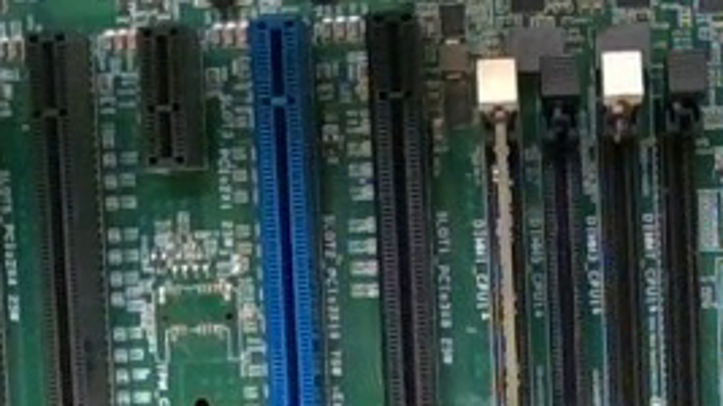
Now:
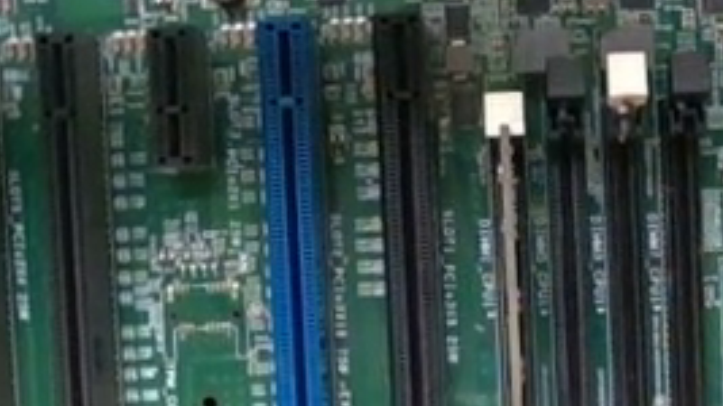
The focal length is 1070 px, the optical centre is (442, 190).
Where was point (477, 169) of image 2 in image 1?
[472, 169]
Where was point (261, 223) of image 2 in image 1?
[253, 223]
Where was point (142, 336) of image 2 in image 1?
[133, 338]
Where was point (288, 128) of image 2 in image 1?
[280, 128]
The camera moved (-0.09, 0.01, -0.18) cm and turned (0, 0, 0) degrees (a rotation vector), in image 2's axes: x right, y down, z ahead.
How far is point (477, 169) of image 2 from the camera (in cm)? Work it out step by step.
In image 1: (472, 169)
Lens distortion: small
Corrected for the turn = (472, 169) rotated by (0, 0, 0) degrees = (472, 169)
Shift in x = 472 - 477 = -5 px, too small to triangulate
Estimated depth ≈ 19.3 cm
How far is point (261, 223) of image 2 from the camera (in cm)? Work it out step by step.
In image 1: (253, 223)
Lens distortion: small
Corrected for the turn = (253, 223) rotated by (0, 0, 0) degrees = (253, 223)
Shift in x = 253 - 261 = -8 px, too small to triangulate
Estimated depth ≈ 19.6 cm
